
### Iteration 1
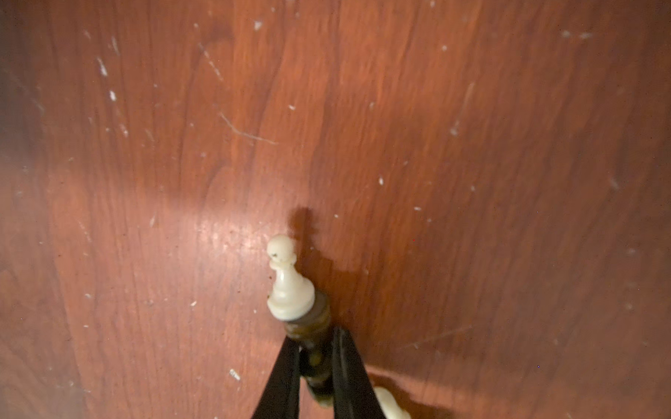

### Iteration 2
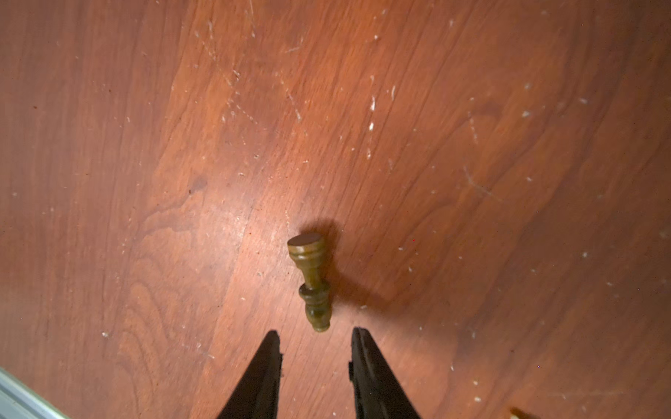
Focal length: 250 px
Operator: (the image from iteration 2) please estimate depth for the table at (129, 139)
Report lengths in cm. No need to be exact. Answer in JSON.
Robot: {"estimate_cm": 13}
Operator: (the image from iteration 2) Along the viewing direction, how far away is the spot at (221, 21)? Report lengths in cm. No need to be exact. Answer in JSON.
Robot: {"estimate_cm": 11}
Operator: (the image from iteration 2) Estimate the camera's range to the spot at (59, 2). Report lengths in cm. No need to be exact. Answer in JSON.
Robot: {"estimate_cm": 12}
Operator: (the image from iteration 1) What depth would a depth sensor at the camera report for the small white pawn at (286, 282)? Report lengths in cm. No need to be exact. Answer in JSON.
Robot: {"estimate_cm": 8}
